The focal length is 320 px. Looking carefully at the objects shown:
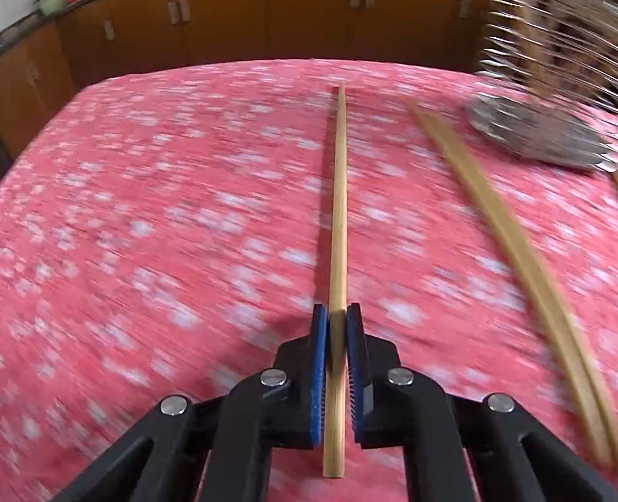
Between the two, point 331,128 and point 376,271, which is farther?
point 331,128

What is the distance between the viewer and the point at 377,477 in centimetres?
9.1

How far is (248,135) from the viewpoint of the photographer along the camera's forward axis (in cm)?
20.7

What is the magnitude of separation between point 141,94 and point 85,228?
0.174 metres

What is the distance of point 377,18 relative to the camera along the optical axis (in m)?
0.985

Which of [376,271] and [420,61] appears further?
[420,61]

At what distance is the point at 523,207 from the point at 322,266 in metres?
0.125

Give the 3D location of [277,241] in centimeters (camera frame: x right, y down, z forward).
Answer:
(-1.5, -0.4, 15.3)

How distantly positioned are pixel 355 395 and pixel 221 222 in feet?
0.378

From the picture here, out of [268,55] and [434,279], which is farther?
[268,55]

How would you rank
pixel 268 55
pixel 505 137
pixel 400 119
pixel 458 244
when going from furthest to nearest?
pixel 268 55, pixel 400 119, pixel 505 137, pixel 458 244

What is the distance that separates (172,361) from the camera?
120 mm

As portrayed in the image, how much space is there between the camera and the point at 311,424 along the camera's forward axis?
67mm

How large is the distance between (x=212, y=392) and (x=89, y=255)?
0.108m

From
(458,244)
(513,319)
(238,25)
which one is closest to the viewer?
(513,319)

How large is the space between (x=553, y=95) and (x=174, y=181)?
0.827 feet

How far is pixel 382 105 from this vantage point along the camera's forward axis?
0.224 m

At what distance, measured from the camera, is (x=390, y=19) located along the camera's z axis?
0.983 m

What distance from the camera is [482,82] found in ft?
0.846

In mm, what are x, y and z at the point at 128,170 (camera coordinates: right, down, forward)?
(-126, -53, 195)

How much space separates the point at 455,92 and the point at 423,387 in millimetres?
263

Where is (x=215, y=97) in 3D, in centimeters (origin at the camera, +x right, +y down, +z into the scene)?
(-8.1, -12.7, 24.4)

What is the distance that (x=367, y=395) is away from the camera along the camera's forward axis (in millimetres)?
72
